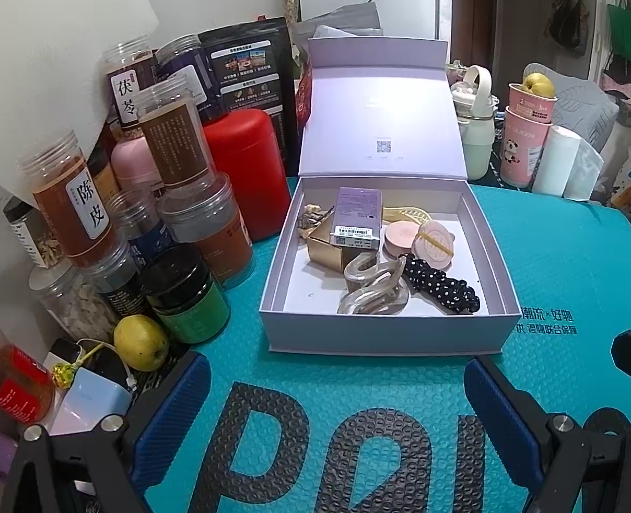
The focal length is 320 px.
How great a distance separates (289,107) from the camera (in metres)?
0.443

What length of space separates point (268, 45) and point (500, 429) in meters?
0.481

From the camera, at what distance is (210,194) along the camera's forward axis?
0.988 ft

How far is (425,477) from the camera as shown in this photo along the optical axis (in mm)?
188

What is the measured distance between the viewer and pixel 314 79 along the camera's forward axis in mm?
460

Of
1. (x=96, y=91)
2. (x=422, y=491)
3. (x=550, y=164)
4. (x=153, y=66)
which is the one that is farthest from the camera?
(x=550, y=164)

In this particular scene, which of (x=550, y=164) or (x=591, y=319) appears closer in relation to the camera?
(x=591, y=319)

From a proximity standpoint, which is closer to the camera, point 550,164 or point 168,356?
point 168,356

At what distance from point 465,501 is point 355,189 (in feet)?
1.105

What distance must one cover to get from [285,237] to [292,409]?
0.176m

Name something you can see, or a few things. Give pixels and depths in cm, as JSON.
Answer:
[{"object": "red canister", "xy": [244, 172], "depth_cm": 34.7}, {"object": "black dotted scrunchie", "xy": [442, 284], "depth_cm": 29.9}, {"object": "lemon", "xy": [140, 341], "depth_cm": 26.0}, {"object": "purple carton", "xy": [356, 216], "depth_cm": 33.5}, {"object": "gold box", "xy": [328, 250], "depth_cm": 33.7}, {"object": "open lilac gift box", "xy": [278, 323], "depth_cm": 25.9}]

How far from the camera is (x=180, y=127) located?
26.1cm

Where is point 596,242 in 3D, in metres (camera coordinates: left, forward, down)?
(-0.417, 0.341, -0.024)

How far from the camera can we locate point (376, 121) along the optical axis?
1.369ft

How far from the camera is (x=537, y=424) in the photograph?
2.40 inches

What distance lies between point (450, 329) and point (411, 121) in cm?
30.4

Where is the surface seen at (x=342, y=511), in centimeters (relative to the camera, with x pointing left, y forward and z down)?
(-1.7, 17.7, 18.3)

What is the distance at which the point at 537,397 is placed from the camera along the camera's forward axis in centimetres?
21.6
